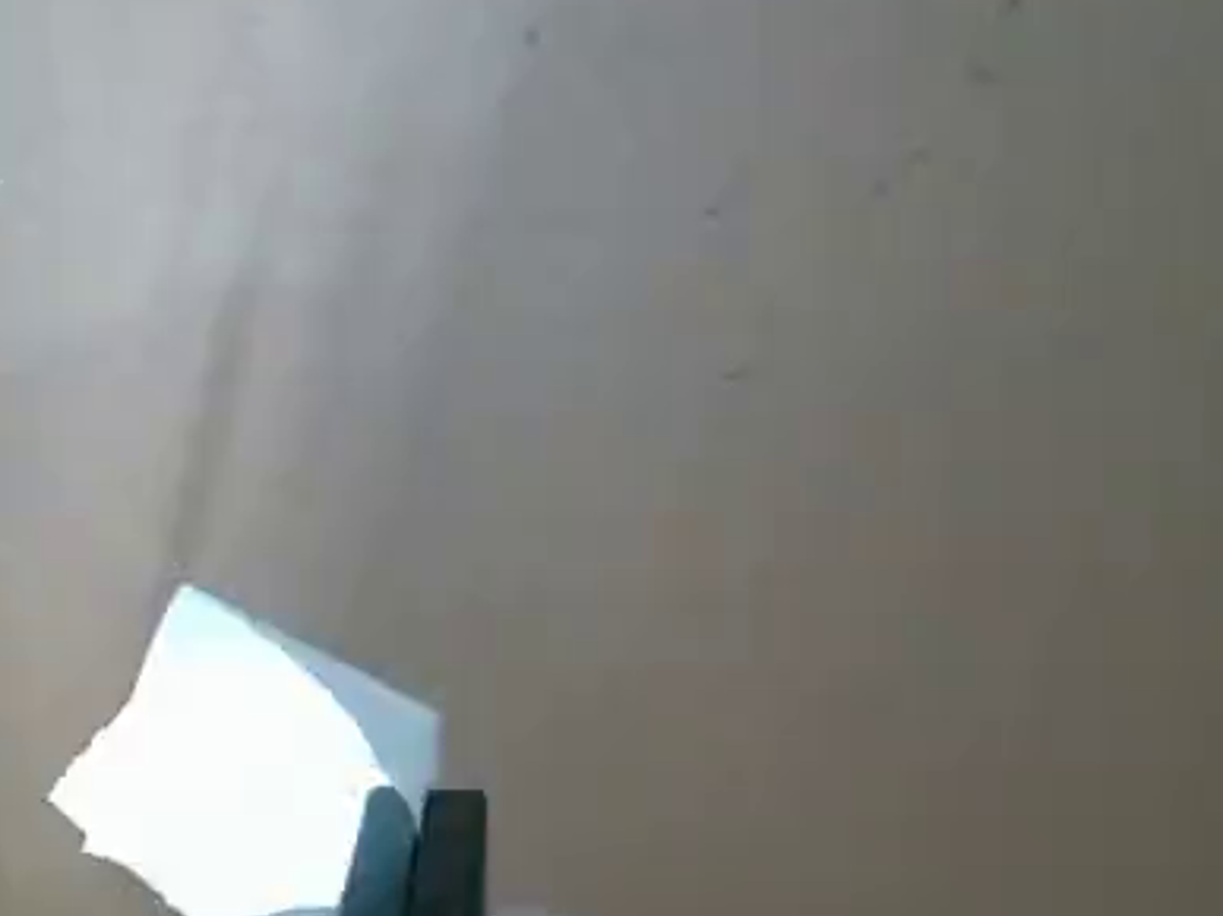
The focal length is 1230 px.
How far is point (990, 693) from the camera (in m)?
0.39
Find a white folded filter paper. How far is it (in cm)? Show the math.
Position in the image: (244, 762)
Edges: (169, 905), (326, 653)
Apparent size = √((326 − 169)² + (905 − 653)²) = 297 px
Actual size ≈ 4.2 cm
Depth = focal length × actual size / apparent size = 1230 × 4.2 / 297 = 17.4 cm
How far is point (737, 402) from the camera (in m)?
0.41
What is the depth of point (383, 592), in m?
0.49
